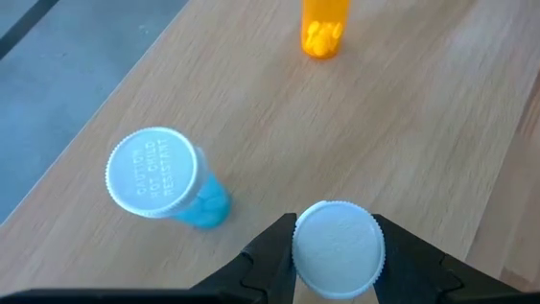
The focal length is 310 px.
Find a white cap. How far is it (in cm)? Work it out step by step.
Pixel: (336, 250)
Endpoints: (338, 201), (338, 298)
Apparent size = 298 − 201 = 97 px
Real size ≈ 2.6 cm
Distance = focal length × real size / apparent size = 310 × 2.6 / 97 = 8.3 cm
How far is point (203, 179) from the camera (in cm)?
9.3
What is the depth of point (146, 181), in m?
0.087
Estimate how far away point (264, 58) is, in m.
0.169
